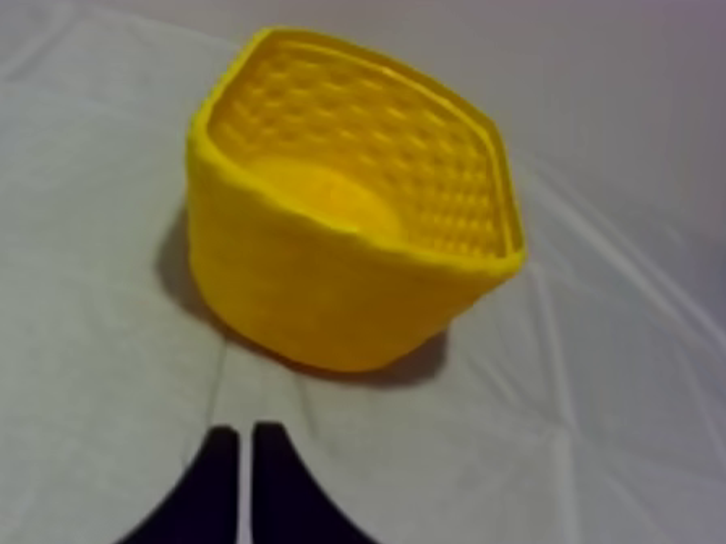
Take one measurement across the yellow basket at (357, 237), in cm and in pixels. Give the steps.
True size ≈ 15.8 cm
Edges: (190, 134), (494, 286)
Size in the image = sqrt((494 - 190)^2 + (286 - 134)^2) = 340 px
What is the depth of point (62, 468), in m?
0.264
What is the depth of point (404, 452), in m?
0.327
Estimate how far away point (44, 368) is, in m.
0.296
